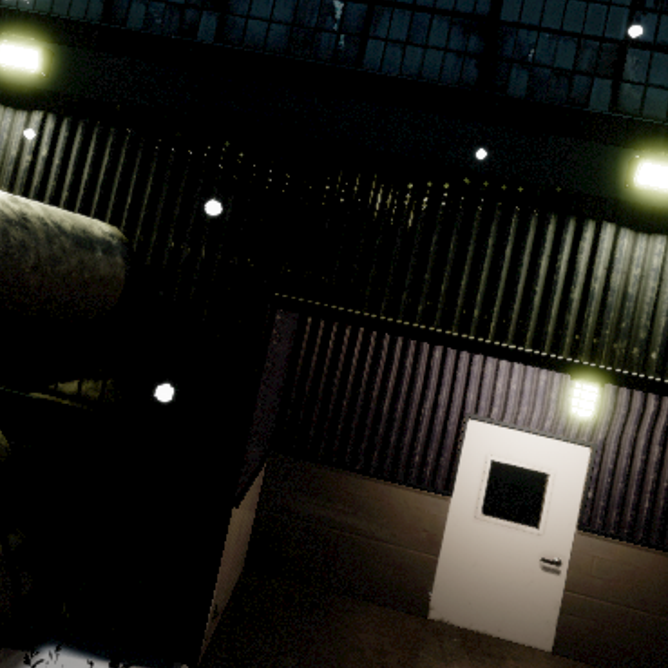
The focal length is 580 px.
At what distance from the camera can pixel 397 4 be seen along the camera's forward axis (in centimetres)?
537

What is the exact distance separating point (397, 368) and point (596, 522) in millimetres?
2954

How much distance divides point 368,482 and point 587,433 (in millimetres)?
2725

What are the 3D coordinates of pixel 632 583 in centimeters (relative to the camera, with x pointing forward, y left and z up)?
(746, -351, -288)

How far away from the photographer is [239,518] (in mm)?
6286

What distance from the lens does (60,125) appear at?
18.0ft

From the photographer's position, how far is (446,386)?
743cm

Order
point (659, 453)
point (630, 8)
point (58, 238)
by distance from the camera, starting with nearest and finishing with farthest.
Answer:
point (58, 238) → point (630, 8) → point (659, 453)

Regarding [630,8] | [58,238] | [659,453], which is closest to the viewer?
[58,238]

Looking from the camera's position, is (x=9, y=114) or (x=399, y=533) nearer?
(x=9, y=114)

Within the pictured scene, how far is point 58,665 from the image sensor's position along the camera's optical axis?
5370mm

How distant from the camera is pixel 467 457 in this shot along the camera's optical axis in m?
7.50

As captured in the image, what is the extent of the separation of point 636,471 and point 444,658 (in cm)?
310

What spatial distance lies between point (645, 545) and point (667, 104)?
5059 millimetres

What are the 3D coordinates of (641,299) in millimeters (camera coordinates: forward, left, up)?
(5292, -2737, 341)

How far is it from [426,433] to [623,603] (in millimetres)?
2978

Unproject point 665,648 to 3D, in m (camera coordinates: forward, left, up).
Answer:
(7.48, -3.85, -3.60)

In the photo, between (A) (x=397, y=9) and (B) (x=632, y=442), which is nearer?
(A) (x=397, y=9)

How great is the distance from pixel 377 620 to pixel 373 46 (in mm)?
6419

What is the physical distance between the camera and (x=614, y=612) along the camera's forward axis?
749cm

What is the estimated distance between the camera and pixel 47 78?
5.45 metres

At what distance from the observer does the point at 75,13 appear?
554 cm

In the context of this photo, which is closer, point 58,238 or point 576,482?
point 58,238
